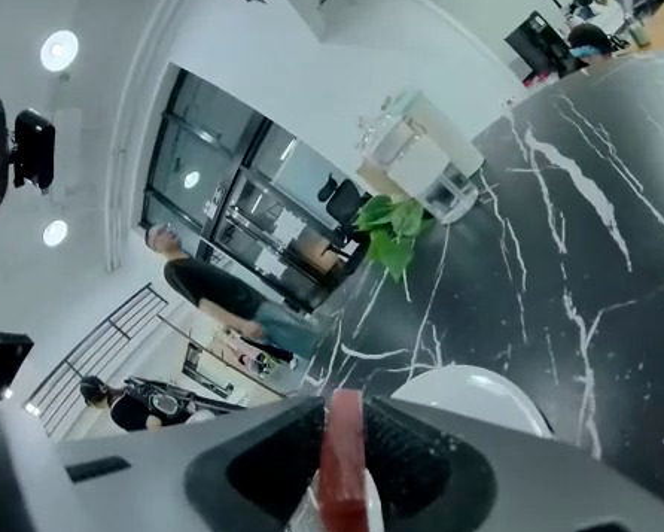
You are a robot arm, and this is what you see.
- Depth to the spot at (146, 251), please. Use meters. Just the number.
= 4.234
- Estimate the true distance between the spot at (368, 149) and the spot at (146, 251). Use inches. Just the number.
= 224.9
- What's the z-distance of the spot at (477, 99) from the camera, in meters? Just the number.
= 2.059
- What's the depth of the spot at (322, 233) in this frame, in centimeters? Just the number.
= 358.1
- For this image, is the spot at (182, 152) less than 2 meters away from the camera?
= No
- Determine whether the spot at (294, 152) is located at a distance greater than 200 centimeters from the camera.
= Yes
